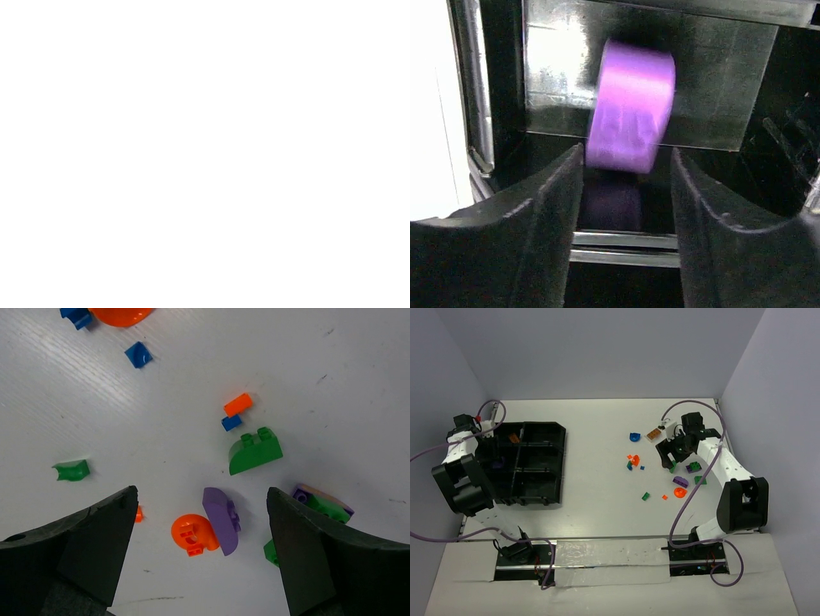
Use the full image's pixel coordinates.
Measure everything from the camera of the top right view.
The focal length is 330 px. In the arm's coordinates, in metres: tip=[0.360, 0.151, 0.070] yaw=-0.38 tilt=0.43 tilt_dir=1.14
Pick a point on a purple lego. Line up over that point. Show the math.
Purple lego: pixel (630, 105)
Going straight down, the gripper lands at: (626, 136)
Gap right in the picture: about 0.002 m
Gap up in the picture: about 0.017 m
Picture right, in the arm's axes = (cos(yaw), sin(yaw)) = (cos(-0.38), sin(-0.38)) = (0.929, -0.371)
Picture up, in the arm's axes = (-sin(yaw), cos(yaw)) = (0.371, 0.929)
Move = gap right * picture right + gap up * picture up = 0.002 * (0.929, -0.371) + 0.017 * (0.371, 0.929) = (0.008, 0.015) m
Target = tip + move = (0.360, 0.151) + (0.008, 0.015) = (0.368, 0.166) m
Length of the move = sqrt(0.008^2 + 0.015^2) = 0.017 m
Already lined up (within 0.02 m)? 0.017 < 0.02, so yes
